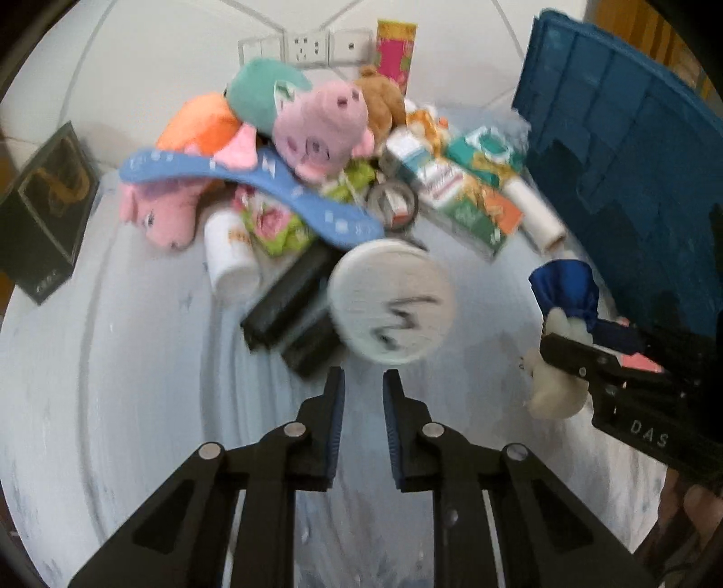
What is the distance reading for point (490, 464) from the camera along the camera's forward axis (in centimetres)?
6.3

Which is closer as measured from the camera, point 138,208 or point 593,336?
point 593,336

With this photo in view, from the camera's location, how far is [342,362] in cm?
21.3

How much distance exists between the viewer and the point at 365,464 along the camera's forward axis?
0.579ft

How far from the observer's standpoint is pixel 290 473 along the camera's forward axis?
0.203ft

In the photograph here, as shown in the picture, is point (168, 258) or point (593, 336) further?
point (168, 258)

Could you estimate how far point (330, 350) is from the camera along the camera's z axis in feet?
0.645

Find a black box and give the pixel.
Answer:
(45, 208)

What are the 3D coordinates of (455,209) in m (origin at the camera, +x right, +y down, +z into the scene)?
(0.103, -0.105, 0.278)

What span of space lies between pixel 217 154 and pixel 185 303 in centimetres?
15.0

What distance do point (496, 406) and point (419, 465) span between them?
6.62 inches

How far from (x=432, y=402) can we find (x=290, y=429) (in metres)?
0.152

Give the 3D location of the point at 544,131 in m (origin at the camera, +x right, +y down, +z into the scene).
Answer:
(0.251, -0.236, 0.260)

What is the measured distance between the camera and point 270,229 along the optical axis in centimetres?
24.1

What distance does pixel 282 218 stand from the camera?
0.242m

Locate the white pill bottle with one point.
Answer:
[391,301]

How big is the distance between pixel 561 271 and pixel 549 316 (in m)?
0.030

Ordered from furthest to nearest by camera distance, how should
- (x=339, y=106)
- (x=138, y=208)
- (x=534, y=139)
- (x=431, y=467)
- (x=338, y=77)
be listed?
1. (x=338, y=77)
2. (x=534, y=139)
3. (x=138, y=208)
4. (x=339, y=106)
5. (x=431, y=467)

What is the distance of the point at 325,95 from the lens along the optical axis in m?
0.168
